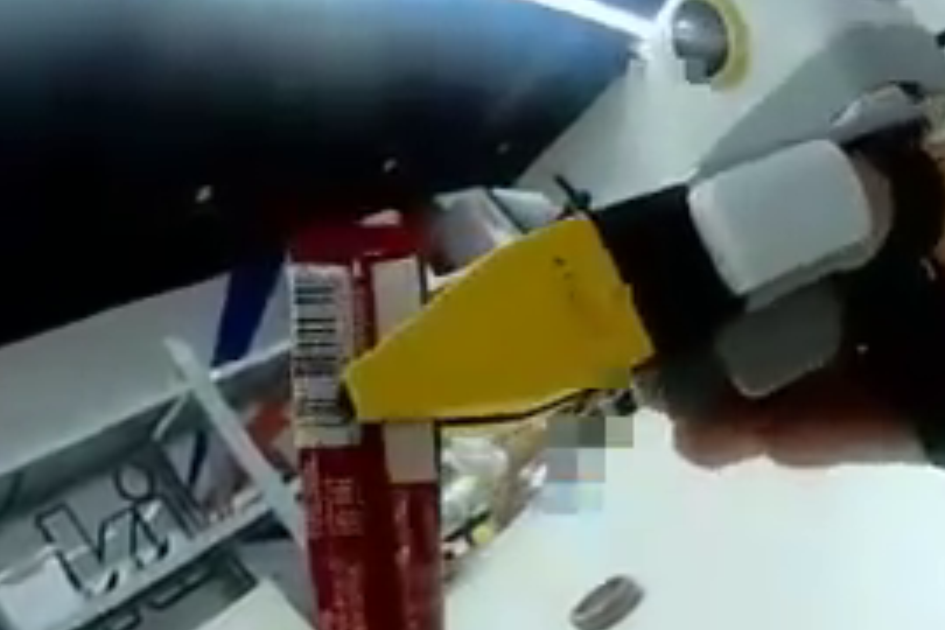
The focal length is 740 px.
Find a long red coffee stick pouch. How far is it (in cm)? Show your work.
Position in the image: (355, 274)
Edge pixels: (321, 606), (439, 598)
Apparent span = sqrt((439 - 321)^2 + (606 - 598)^2) = 118 px
Actual span: about 2.0 cm
Distance from the camera = focal length * actual span / apparent span = 740 * 2.0 / 118 = 12.5 cm
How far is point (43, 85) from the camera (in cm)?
224.1
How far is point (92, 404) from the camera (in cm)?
318.5
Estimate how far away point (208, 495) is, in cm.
324.8
